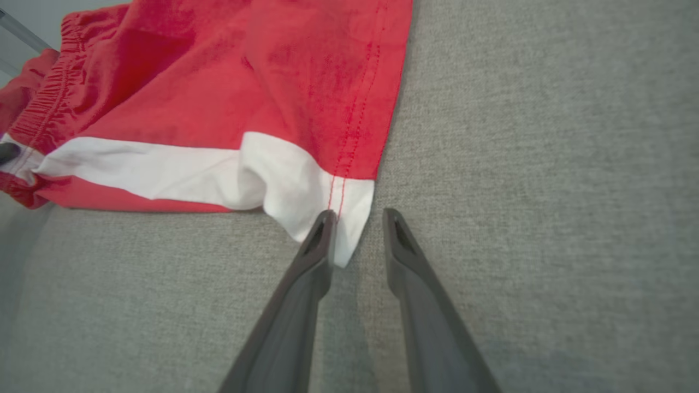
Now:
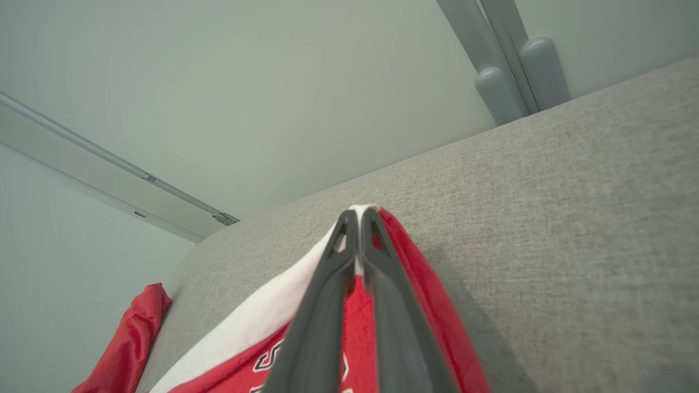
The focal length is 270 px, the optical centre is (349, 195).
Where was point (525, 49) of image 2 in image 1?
out of view
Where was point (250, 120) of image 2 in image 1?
out of view
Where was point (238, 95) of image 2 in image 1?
out of view
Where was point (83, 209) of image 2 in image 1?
out of view
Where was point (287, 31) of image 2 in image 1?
out of view
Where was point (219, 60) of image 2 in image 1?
out of view
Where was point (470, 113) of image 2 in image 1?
out of view
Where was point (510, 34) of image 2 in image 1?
out of view
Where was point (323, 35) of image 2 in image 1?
out of view
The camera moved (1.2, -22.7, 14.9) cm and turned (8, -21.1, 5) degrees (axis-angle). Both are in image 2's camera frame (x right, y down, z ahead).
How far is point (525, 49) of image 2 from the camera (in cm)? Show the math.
In image 1: out of view, so can't triangulate
Depth ≈ 32.7 cm
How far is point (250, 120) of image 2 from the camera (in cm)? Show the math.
In image 1: out of view, so can't triangulate
Depth ≈ 54.9 cm
